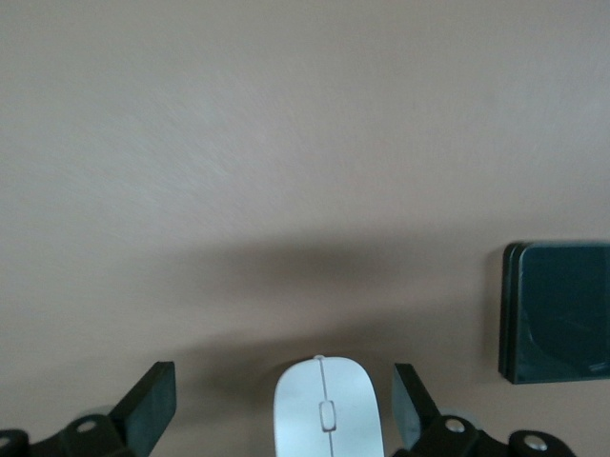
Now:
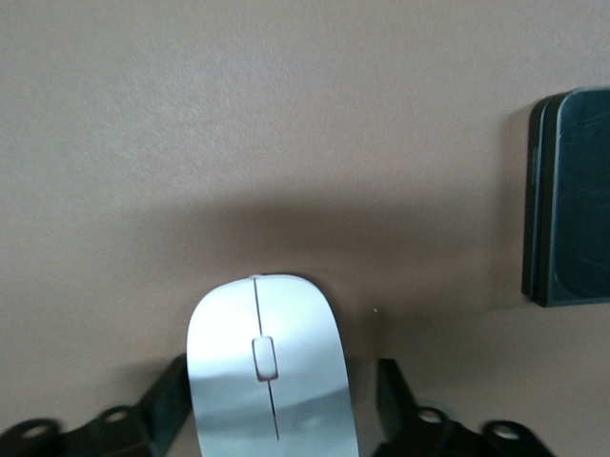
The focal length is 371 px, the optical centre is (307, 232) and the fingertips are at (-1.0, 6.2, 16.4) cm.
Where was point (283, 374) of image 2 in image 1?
[339, 428]
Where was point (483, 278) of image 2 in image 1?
[470, 358]
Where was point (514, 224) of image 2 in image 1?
[492, 323]
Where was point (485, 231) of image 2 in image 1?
[472, 327]
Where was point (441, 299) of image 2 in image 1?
[441, 371]
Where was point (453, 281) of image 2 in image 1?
[449, 359]
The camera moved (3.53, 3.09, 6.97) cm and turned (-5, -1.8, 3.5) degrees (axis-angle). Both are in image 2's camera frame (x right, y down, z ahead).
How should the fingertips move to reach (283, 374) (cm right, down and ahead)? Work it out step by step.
In image 1: (339, 428)
Lens distortion: small
Corrected for the turn = (339, 428) rotated by (5, 1.8, -3.5) degrees = (360, 386)
Shift in x = 360 - 283 = 77 px
Pixels from centre = 360 - 307 = 53 px
Depth = (focal length · move right - pixels from centre · move ahead) / shift = (371 · 3.53 - 53 · 6.97) / 77 = (1309.63 - 369.41) / 77 = 940.22 / 77 = 12.2 cm
Right of the camera = (x - centre x) · depth / focal length = (283 - 307) · 12.2 / 371 = -0.8 cm
Down from the camera = (y - centre y) · depth / focal length = (374 - 232) · 12.2 / 371 = 4.7 cm
Offset = (right, down, depth) - fingertips = (-0.8, 4.7, 12.2) - (-1.0, 6.2, 16.4) = (0.2, -1.5, -4.2) cm
Between the fingers? no
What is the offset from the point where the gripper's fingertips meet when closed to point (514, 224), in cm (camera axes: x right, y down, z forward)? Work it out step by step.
In image 1: (492, 323)
Lens distortion: small
Corrected for the turn = (492, 323) rotated by (5, 1.8, -3.5) degrees = (508, 279)
Shift in y = 279 - 224 = 55 px
Pixels from centre = 279 - 232 = 47 px
Depth = (focal length · move down - pixels from centre · move ahead) / shift = (371 · 3.09 - 47 · 6.97) / 55 = (1146.39 - 327.59) / 55 = 818.8 / 55 = 14.9 cm
Right of the camera = (x - centre x) · depth / focal length = (514 - 307) · 14.9 / 371 = 8.3 cm
Down from the camera = (y - centre y) · depth / focal length = (224 - 232) · 14.9 / 371 = -0.3 cm
Offset = (right, down, depth) - fingertips = (8.3, -0.3, 14.9) - (-1.0, 6.2, 16.4) = (9.3, -6.5, -1.5) cm
Between the fingers? no
